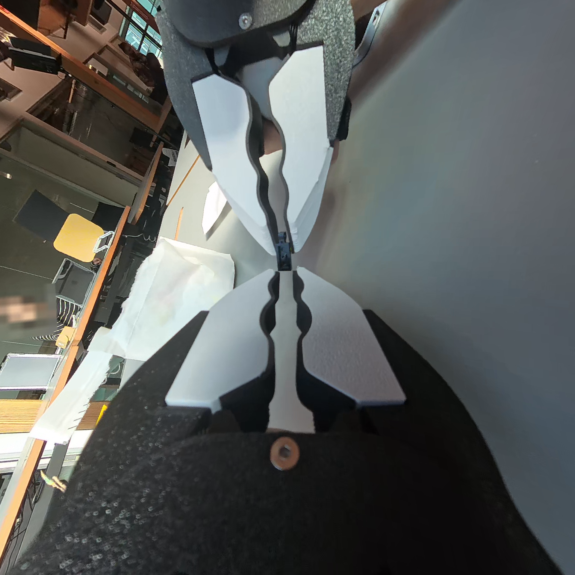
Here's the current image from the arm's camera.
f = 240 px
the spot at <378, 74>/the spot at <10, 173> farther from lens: The spot at <10, 173>
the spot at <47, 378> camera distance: 178.8 cm
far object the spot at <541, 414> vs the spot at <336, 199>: The spot at <336, 199>
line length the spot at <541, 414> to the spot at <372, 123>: 20.2 cm
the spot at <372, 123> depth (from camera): 18.8 cm
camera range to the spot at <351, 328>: 8.6 cm
